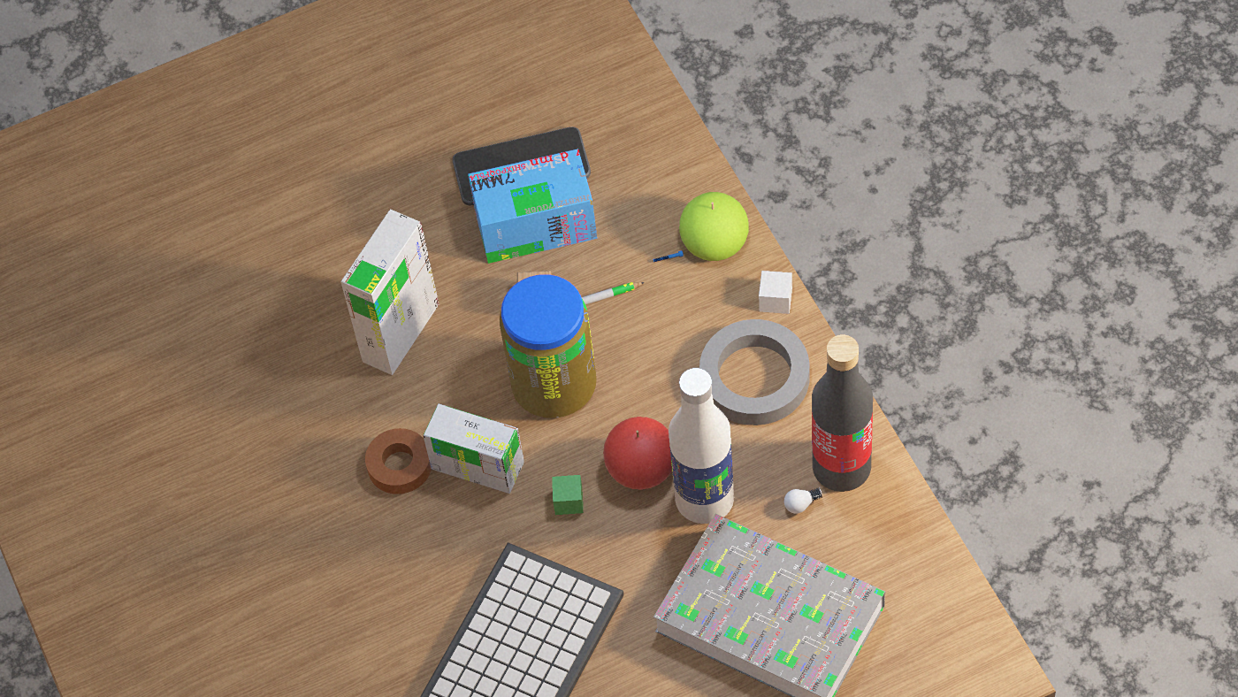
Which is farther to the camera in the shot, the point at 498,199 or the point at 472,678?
the point at 498,199

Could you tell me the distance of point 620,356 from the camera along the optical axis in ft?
9.82

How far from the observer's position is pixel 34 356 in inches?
119.67

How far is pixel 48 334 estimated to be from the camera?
10.017ft

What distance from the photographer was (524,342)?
2840mm

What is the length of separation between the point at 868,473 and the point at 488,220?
0.48 meters

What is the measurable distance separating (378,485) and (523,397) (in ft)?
0.57

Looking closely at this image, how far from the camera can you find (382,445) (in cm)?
293.5

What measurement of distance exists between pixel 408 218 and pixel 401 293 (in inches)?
3.15

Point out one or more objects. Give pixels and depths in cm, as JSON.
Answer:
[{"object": "cube", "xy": [775, 292], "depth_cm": 298.6}]

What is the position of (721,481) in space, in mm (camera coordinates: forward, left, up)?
(2824, -101, -131)

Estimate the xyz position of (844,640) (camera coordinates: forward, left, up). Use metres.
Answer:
(2.772, -0.219, -0.283)

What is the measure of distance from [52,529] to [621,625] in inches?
23.50

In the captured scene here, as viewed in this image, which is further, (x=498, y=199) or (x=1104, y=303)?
(x=1104, y=303)

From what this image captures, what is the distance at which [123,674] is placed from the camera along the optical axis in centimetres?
284.0

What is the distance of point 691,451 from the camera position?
2.77 m

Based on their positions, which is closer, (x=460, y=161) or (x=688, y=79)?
(x=460, y=161)

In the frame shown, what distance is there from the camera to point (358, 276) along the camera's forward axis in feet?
9.44
